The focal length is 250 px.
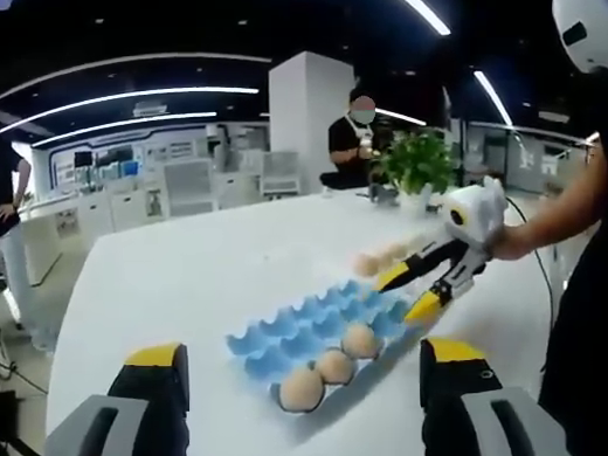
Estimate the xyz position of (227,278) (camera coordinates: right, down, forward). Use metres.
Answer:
(-0.159, 0.106, 0.492)

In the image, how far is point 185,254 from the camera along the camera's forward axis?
2.002ft

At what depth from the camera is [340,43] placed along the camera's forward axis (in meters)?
3.051

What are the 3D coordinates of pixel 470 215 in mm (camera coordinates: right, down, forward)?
(194, -14, 242)

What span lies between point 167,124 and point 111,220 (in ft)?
14.700

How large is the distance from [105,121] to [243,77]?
3.758 metres

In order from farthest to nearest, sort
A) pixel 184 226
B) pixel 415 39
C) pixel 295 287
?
1. pixel 415 39
2. pixel 184 226
3. pixel 295 287

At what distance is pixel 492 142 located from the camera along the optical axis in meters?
4.574

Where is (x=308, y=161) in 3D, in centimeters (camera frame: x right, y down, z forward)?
(6.2, -96.9, 356.2)

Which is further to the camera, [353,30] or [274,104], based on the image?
[274,104]

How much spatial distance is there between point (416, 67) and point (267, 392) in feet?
15.962

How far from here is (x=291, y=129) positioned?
144.89 inches

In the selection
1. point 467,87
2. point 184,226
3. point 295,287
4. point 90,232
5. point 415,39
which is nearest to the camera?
point 295,287

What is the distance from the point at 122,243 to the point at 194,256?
352 mm

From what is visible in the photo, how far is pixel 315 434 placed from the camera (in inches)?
7.09

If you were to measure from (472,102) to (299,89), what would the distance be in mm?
3973

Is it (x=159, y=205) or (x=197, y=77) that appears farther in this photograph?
(x=197, y=77)

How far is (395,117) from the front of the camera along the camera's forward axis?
4657 millimetres

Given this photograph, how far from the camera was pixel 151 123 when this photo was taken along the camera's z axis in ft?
16.545

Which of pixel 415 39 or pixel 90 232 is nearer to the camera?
pixel 90 232

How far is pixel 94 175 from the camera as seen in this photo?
3.982 metres

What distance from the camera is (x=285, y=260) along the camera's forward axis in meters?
0.580

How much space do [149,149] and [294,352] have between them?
6617 millimetres
